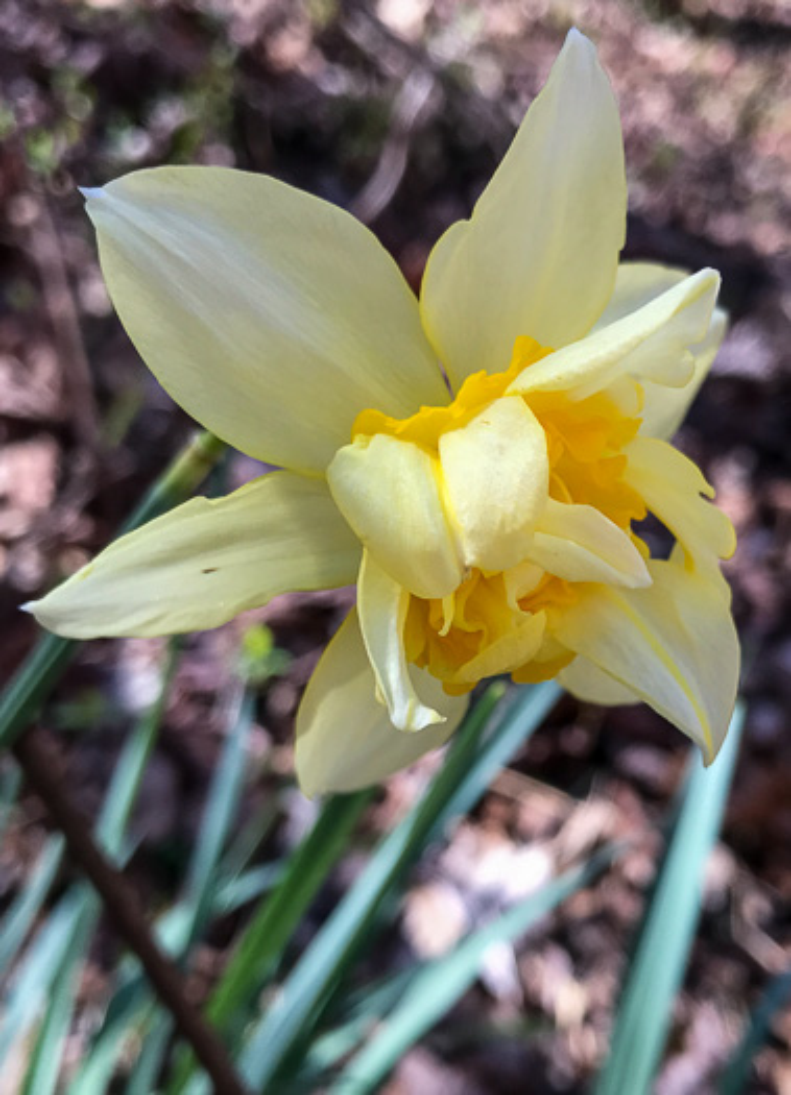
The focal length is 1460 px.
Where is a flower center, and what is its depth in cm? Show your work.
Location: (524, 580)
Endpoints: (470, 689), (549, 351)
Apparent size = √((549 - 470)² + (689 - 351)²) = 347 px
Physical size ≈ 3.6 cm
Distance = focal length × physical size / apparent size = 1460 × 3.6 / 347 = 15.1 cm
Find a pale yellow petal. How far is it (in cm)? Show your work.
Location: (259, 309)
Endpoints: (88, 192), (405, 414)
Apparent size = √((405 - 88)² + (414 - 192)²) = 387 px
Physical size ≈ 4.0 cm
Distance = focal length × physical size / apparent size = 1460 × 4.0 / 387 = 15.1 cm
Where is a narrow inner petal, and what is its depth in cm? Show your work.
Location: (389, 645)
Endpoints: (366, 551), (412, 728)
Apparent size = √((412 - 366)² + (728 - 551)²) = 183 px
Physical size ≈ 1.8 cm
Distance = focal length × physical size / apparent size = 1460 × 1.8 / 183 = 14.4 cm
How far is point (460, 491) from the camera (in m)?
0.146
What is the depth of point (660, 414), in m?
0.177
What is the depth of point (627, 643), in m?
0.153
